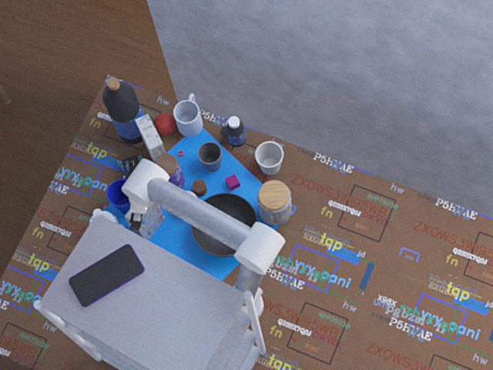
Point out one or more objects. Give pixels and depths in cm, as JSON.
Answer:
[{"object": "cup", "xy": [210, 156], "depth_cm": 275.1}]

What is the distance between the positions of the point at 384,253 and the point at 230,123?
54.7 cm

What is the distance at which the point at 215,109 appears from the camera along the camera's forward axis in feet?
11.764

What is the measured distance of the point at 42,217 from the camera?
2735 mm

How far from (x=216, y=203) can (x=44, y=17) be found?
160.9 centimetres

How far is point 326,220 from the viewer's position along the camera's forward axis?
2.678 meters

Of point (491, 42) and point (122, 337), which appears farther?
point (491, 42)

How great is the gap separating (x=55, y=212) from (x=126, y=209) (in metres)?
0.226

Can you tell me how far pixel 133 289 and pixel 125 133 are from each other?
0.804 metres

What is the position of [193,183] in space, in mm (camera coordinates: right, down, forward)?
(-147, -5, 2701)

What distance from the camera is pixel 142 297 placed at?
6.579 ft

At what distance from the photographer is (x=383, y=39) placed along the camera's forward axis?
2.607m

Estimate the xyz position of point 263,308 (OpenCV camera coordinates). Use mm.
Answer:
(44, 330, 2597)

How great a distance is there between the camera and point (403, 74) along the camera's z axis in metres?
2.737

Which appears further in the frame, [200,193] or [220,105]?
[220,105]

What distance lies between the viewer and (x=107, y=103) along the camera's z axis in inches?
101.36

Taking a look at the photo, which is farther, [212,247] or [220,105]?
[220,105]

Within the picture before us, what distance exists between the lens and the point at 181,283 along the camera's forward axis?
79.16 inches
